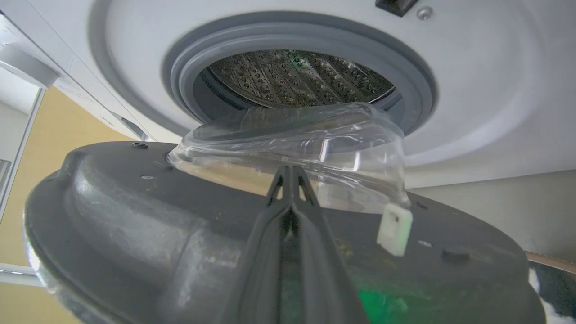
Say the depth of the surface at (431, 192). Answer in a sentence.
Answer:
The surface at (431, 192) sits about 59.9 cm away.
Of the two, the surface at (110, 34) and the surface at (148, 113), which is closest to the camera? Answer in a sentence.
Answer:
The surface at (110, 34) is the nearer one.
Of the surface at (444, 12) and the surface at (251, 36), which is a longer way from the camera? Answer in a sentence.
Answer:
The surface at (251, 36) is further.
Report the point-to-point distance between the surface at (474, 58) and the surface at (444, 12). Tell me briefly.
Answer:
~6.0 cm
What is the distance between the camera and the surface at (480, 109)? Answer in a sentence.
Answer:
That's 23.6 cm.
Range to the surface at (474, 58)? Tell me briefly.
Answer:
17.0 cm from the camera.
